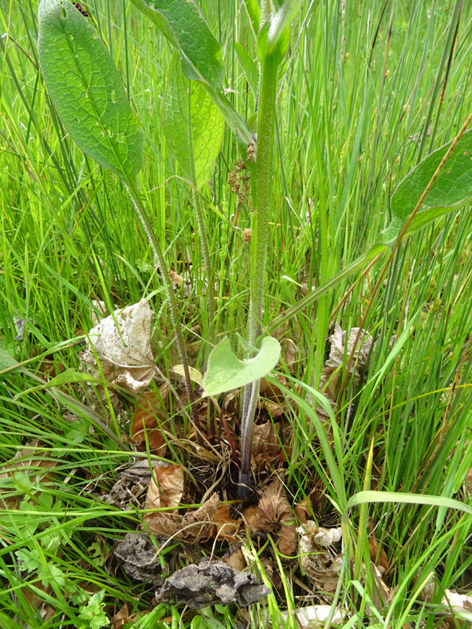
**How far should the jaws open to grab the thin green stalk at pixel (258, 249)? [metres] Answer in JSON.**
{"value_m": 0.011}

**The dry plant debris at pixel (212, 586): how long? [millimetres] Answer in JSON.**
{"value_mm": 75}

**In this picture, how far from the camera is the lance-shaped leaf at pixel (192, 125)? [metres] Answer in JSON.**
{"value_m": 0.423}

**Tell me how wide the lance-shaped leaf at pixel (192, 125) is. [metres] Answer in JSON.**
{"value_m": 0.044}

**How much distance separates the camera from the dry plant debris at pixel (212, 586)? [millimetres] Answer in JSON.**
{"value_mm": 404}

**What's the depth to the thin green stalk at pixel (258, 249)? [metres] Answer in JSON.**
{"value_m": 0.384}

